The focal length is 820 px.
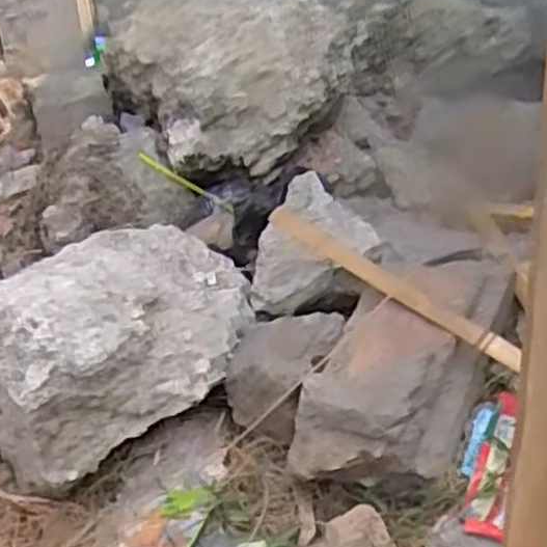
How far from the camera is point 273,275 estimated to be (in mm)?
1026

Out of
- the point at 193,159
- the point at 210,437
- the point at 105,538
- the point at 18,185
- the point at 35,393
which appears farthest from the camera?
the point at 18,185

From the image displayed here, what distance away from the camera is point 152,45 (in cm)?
126.4

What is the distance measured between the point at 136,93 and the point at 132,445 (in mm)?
601

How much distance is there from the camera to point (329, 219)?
1.055m

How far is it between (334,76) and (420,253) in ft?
1.001

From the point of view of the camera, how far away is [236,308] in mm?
1000

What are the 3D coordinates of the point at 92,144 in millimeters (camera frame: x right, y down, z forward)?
(-272, -193, 1239)

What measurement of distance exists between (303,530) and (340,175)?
0.600 m

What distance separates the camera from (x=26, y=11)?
151.7 cm

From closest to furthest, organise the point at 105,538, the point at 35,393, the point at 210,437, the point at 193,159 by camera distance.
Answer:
the point at 35,393, the point at 105,538, the point at 210,437, the point at 193,159

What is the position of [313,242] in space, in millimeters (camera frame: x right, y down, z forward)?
(49, -38, 1025)

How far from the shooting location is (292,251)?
102.8 centimetres

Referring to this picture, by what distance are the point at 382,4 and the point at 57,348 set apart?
927 millimetres

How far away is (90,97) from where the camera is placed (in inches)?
54.79

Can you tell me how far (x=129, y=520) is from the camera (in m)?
0.906

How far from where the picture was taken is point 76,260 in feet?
3.136

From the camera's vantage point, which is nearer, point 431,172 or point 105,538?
point 105,538

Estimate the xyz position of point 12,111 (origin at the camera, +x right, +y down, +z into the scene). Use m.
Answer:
(-0.473, -0.294, 1.492)

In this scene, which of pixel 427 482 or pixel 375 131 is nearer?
pixel 427 482

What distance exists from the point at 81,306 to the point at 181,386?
0.453 ft

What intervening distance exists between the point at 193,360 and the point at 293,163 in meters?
0.418

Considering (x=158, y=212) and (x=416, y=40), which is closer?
(x=158, y=212)
